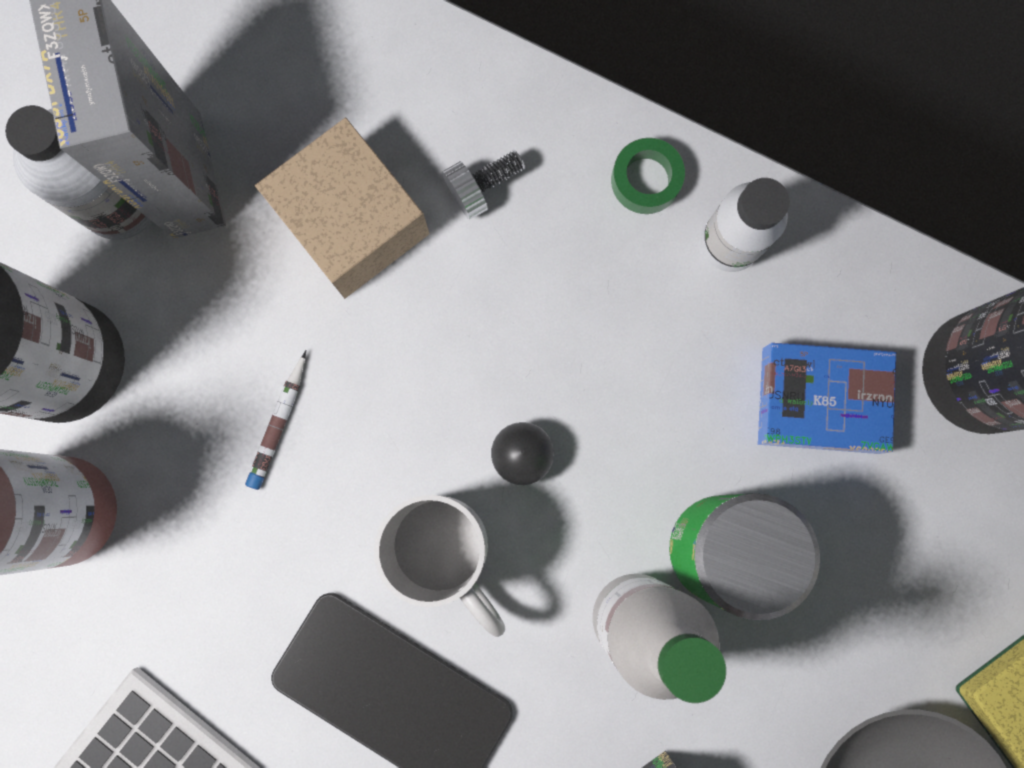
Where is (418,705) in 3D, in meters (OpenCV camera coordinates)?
(-0.063, 0.216, 0.707)

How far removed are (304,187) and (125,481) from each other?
24.0 cm

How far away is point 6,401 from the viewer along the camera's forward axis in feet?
2.039

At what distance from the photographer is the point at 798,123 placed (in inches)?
58.98

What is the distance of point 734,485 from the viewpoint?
0.732m

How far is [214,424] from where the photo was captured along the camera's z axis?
736 millimetres

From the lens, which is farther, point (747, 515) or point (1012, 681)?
point (1012, 681)

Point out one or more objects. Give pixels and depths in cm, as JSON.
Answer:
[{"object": "box", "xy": [126, 115], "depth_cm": 56.3}]

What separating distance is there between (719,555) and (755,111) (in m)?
1.061

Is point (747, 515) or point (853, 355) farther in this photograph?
point (853, 355)

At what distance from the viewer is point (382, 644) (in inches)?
28.00

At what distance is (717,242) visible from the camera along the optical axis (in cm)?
70.7

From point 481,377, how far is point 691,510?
0.171 metres

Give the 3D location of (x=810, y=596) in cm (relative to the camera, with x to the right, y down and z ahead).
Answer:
(20.5, 14.6, 72.3)

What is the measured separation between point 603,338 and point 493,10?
104.8 cm

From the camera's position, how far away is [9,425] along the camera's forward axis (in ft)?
2.415

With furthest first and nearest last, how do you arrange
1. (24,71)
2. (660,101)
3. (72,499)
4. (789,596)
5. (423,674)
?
(660,101), (24,71), (423,674), (72,499), (789,596)

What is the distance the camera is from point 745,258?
0.708 meters
